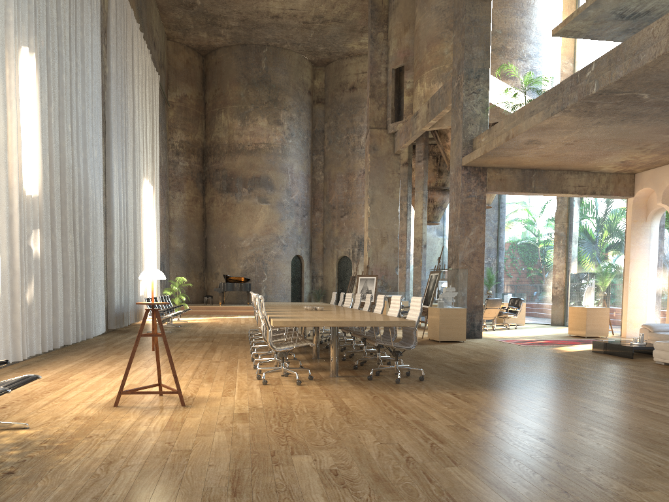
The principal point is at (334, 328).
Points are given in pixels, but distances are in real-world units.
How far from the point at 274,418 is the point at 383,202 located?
15.7 m

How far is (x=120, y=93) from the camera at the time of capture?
46.1 ft

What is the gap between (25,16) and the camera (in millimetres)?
8032

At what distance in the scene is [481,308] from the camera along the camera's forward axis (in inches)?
515

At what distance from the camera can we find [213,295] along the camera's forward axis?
2627cm

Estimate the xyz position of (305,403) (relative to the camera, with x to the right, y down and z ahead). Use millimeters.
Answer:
(-281, 724, 5551)

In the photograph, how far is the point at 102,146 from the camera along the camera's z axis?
12557 millimetres

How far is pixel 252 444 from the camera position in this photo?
4.08m

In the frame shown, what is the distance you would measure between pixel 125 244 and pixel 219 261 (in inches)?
442

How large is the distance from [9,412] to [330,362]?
3571 millimetres

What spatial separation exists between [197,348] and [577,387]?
21.4 feet

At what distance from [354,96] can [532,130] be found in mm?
17811

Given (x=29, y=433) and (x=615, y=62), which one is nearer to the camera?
(x=29, y=433)

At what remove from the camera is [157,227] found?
20.1m

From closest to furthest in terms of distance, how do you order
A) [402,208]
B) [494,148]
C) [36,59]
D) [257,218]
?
[36,59] < [494,148] < [402,208] < [257,218]

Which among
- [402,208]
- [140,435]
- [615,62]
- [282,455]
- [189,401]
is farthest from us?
[402,208]

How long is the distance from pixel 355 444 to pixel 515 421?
1.58 meters

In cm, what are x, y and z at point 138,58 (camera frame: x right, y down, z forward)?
(-568, -781, 1660)

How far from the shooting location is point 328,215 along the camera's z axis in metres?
27.3

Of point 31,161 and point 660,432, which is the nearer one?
point 660,432

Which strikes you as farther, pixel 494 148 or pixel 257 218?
pixel 257 218

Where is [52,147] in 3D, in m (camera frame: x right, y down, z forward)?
(-4.47, -2.87, 9.11)

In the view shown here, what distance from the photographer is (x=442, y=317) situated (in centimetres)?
1198
